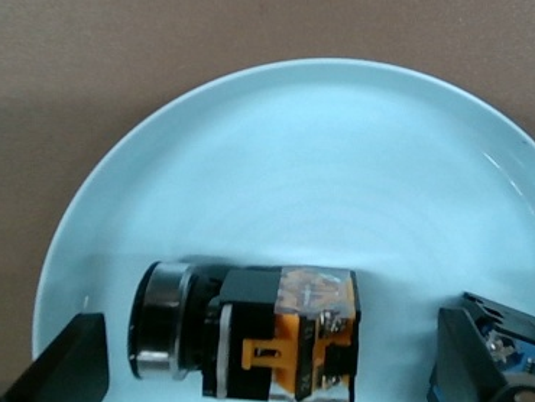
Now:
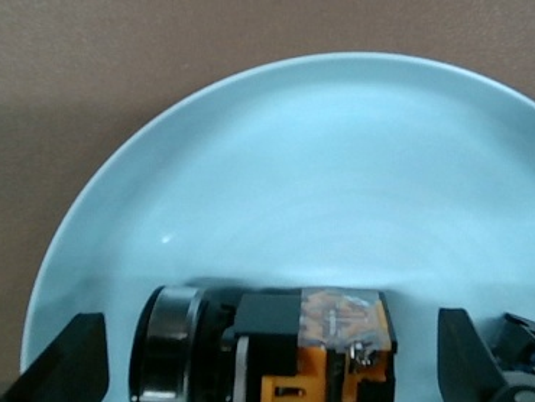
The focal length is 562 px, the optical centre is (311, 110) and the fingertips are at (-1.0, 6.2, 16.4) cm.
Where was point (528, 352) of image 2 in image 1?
[479, 324]
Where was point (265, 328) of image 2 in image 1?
[247, 297]
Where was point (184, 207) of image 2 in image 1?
[178, 193]
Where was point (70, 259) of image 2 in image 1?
[76, 238]
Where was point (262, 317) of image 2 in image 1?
[244, 289]
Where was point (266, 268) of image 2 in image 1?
[251, 247]
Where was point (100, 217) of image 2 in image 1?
[102, 202]
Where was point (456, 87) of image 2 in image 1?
[422, 91]
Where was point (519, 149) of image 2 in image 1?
[480, 147]
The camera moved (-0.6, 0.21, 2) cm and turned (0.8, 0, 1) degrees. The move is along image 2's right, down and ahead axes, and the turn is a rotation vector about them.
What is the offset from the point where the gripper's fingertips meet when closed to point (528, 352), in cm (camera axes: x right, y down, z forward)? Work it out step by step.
Same point in image 1: (479, 324)
Lens distortion: small
Without the rotation = (479, 324) rotated by (-0.8, 0, -1) degrees = (484, 330)
Disparity in x = 484 − 528 = -44 px
Pixels from centre = 484 − 311 = 173 px
Depth = (focal length × move right − pixels from centre × move ahead) / disparity = (562 × (-0.6) − 173 × 2) / (-44) = (-337.2 − 346) / (-44) = -683.2 / (-44) = 15.5 cm
Right of the camera = (x − centre x) × depth / focal length = (528 − 311) × 15.5 / 562 = 6.0 cm
Down from the camera = (y − centre y) × depth / focal length = (352 − 110) × 15.5 / 562 = 6.7 cm
Offset = (right, down, depth) − fingertips = (6.0, 6.7, 15.5) − (-1.0, 6.2, 16.4) = (7.0, 0.5, -0.9) cm
Between the fingers? no
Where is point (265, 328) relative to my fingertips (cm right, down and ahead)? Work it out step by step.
Same point in image 1: (247, 297)
Lens distortion: small
Without the rotation = (247, 297) rotated by (-0.8, 0, -1) degrees = (250, 307)
Disparity in y = 307 − 328 = -21 px
Pixels from centre = 307 − 110 = 197 px
Depth = (focal length × move down − pixels from centre × move ahead) / disparity = (562 × 0.21 − 197 × 2) / (-21) = (118.02 − 394) / (-21) = -275.98 / (-21) = 13.1 cm
Right of the camera = (x − centre x) × depth / focal length = (265 − 311) × 13.1 / 562 = -1.1 cm
Down from the camera = (y − centre y) × depth / focal length = (328 − 110) × 13.1 / 562 = 5.1 cm
Offset = (right, down, depth) − fingertips = (-1.1, 5.1, 13.1) − (-1.0, 6.2, 16.4) = (-0.1, -1.1, -3.3) cm
Between the fingers? maybe
